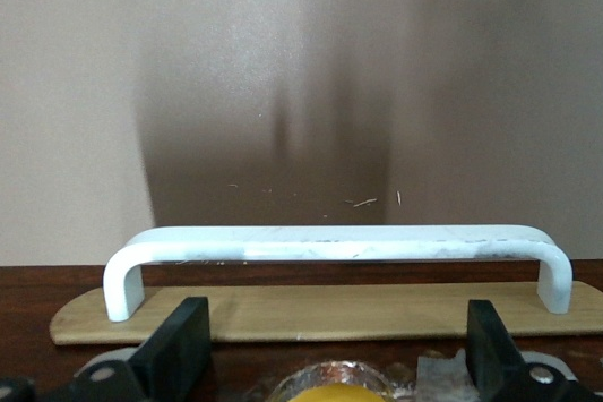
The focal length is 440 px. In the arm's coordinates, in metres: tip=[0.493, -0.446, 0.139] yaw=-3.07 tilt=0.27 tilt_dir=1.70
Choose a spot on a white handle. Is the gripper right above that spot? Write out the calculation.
White handle: at (339, 244)
Spot straight below the gripper: (338, 311)
Gap right in the picture ≈ 0.002 m
Gap up in the picture ≈ 0.029 m
Picture right, in the arm's axes = (cos(yaw), sin(yaw)) = (cos(-3.07), sin(-3.07)) = (-0.997, -0.072)
Picture up, in the arm's axes = (-sin(yaw), cos(yaw)) = (0.072, -0.997)
Move = gap right × picture right + gap up × picture up = 0.002 × (-0.997, -0.072) + 0.029 × (0.072, -0.997) = (0.000, -0.029) m
Target = tip + move = (0.493, -0.446) + (0.000, -0.029) = (0.493, -0.475) m
Distance to move = √(0.000² + (-0.029)²) = 0.029 m
Lined up (within 0.02 m)? 0.029 ≥ 0.02, so no
